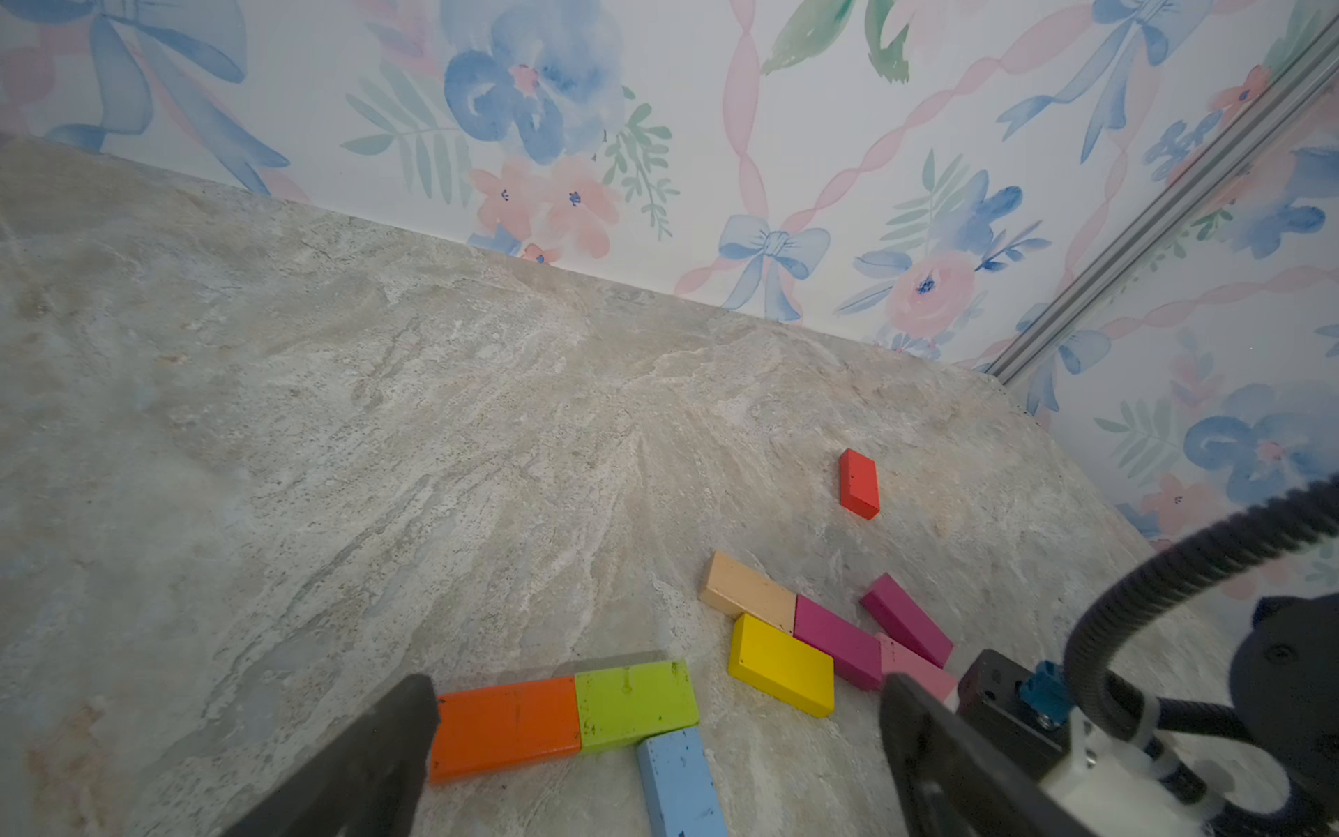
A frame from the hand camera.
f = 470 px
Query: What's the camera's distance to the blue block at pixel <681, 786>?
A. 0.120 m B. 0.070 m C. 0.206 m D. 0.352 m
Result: C.
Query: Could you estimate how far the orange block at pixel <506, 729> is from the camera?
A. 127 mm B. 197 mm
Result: B.
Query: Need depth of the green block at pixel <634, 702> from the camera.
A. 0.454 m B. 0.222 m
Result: B.
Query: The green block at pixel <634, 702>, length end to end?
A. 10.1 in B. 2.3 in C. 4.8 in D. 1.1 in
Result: B.
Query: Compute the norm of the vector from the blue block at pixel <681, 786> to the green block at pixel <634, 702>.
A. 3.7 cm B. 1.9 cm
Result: A.
